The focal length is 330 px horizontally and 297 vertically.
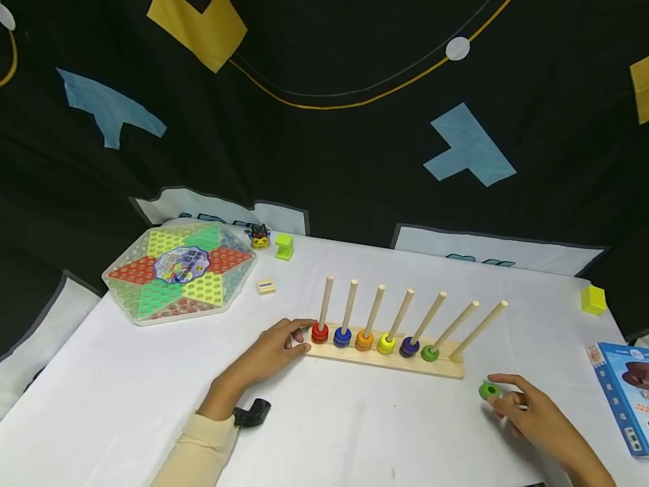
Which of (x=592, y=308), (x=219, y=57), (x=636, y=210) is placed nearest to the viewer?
(x=219, y=57)

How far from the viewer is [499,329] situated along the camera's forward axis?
624 mm

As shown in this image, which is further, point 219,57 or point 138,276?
point 138,276

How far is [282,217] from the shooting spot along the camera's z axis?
2.418ft

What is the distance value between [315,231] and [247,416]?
42.7 centimetres

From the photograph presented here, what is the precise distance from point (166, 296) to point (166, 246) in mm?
137

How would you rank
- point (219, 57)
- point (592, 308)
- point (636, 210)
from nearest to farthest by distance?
1. point (219, 57)
2. point (636, 210)
3. point (592, 308)

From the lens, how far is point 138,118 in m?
0.544

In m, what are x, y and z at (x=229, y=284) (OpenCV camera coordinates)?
(-0.184, 0.088, 0.646)

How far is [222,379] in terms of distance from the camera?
472 mm

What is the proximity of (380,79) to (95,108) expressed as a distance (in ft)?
1.369

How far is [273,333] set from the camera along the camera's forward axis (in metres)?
0.539

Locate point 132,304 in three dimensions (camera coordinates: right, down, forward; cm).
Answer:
(-34.7, 12.3, 61.2)

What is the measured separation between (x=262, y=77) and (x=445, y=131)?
0.916 feet

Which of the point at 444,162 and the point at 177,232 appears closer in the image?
the point at 444,162

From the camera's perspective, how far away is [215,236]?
73.4 cm

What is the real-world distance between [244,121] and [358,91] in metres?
0.214

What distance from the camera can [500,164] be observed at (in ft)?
1.663

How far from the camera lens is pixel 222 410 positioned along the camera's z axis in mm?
436

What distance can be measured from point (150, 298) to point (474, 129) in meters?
0.632

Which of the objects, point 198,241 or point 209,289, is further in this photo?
point 198,241

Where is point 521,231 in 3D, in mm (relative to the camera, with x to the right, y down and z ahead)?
(384, -26, 622)

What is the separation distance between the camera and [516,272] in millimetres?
722
